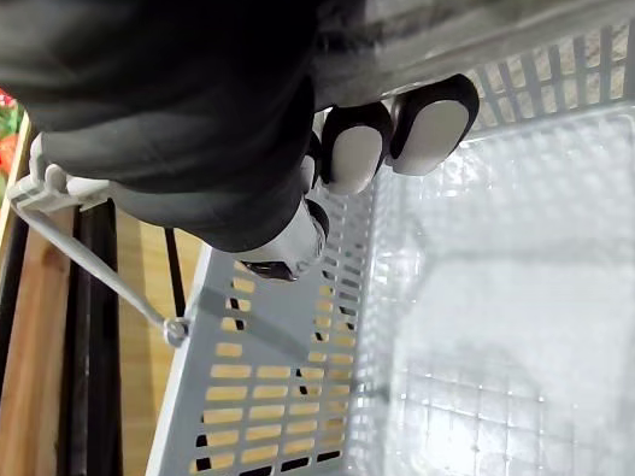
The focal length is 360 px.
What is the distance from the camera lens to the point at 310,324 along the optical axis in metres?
0.293

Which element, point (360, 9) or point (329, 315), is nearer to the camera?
point (360, 9)

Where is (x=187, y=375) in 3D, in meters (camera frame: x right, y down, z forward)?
(-0.073, 0.077, 0.199)

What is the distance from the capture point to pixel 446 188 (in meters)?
0.333

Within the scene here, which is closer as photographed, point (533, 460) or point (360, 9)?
point (360, 9)

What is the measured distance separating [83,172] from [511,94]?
31.9 centimetres

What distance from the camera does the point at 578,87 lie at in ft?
0.935

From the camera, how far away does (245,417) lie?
0.768 feet

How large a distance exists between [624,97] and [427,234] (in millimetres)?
163

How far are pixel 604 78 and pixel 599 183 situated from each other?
0.073 m

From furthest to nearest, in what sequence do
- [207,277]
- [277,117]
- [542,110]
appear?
[542,110], [207,277], [277,117]

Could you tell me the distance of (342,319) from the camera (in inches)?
12.86

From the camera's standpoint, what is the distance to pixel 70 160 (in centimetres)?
5.8

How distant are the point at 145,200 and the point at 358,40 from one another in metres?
0.050

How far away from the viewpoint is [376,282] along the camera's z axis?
33.7 centimetres

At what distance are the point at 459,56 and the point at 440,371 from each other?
26.9cm

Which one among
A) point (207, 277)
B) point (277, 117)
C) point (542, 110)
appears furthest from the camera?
point (542, 110)

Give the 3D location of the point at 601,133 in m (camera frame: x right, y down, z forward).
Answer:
(0.204, -0.076, 0.282)

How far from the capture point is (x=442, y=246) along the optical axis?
0.319 metres

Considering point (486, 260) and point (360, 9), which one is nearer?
point (360, 9)

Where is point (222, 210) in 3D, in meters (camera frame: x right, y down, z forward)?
(-0.019, -0.006, 0.071)

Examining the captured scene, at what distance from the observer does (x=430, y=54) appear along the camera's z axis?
0.068 metres
